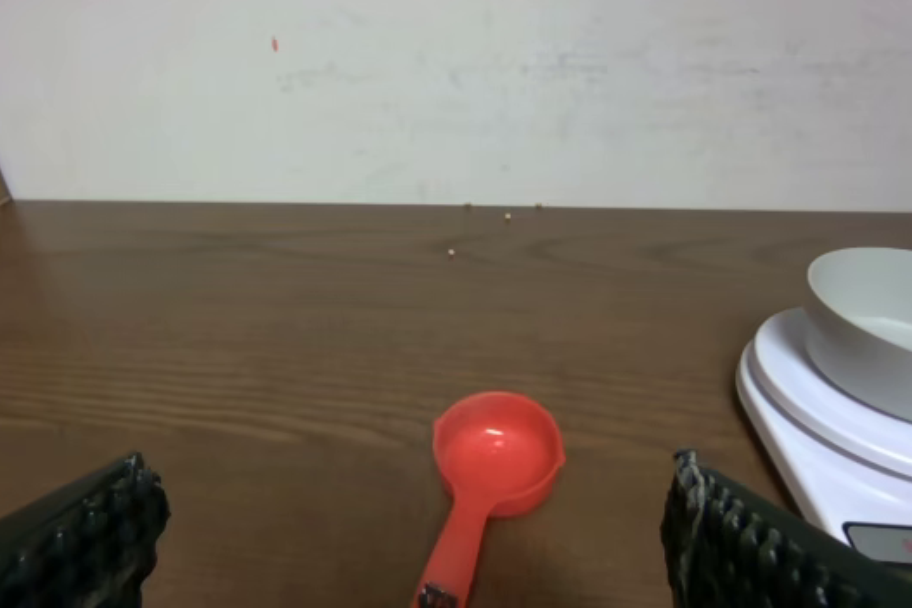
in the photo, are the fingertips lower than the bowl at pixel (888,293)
Yes.
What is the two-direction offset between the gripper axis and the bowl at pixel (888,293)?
Shift 28.1 cm to the right and 7.2 cm down.
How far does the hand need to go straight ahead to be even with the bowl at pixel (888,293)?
Estimated 22.9 cm.
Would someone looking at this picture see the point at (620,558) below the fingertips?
Yes.
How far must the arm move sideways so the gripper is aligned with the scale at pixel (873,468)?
21.9 cm to the right, roughly.
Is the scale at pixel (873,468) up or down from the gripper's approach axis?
Go down.
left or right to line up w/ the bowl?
The answer is right.
